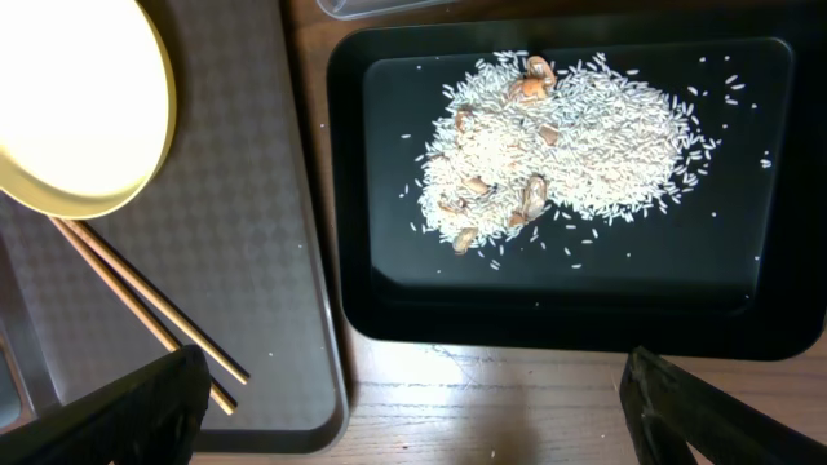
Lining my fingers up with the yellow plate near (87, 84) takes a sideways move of 9 inches left.
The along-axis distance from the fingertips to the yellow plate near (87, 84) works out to 10 inches.
